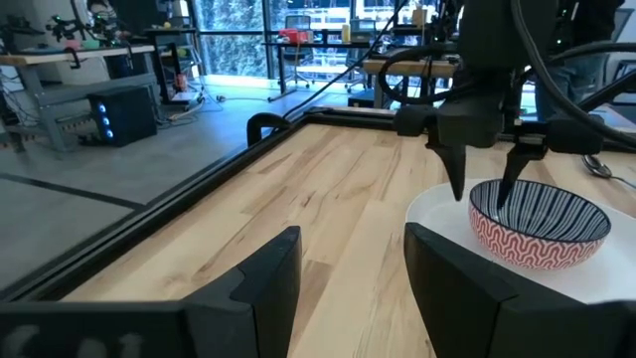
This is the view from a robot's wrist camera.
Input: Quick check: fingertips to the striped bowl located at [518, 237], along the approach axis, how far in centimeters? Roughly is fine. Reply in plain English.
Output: Along the gripper's pointing direction, the striped bowl located at [518, 237] lies ahead of the fingertips by 15 cm.
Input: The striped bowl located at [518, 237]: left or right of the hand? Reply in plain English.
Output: To line up with the striped bowl located at [518, 237], the gripper must shift right.
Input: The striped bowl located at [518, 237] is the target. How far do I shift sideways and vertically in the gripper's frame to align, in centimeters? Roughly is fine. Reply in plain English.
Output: The sideways and vertical offset from the gripper's axis to the striped bowl located at [518, 237] is 16 cm to the right and 9 cm down.
